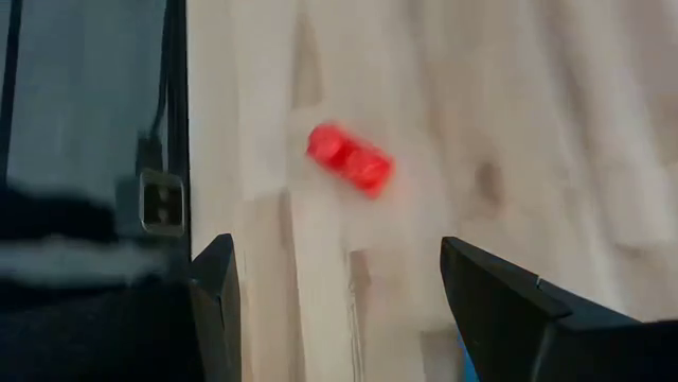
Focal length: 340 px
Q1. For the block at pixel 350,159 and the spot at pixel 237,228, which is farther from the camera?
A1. the spot at pixel 237,228

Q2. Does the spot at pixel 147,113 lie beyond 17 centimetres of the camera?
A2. yep

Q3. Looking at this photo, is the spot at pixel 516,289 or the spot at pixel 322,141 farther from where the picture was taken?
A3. the spot at pixel 322,141

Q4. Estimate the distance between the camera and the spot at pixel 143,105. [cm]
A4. 31.6 centimetres

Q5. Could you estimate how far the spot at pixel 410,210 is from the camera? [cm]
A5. 26.3 centimetres

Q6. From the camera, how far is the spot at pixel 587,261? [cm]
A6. 23.3 centimetres

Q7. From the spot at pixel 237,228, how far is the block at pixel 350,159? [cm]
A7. 11.7 centimetres

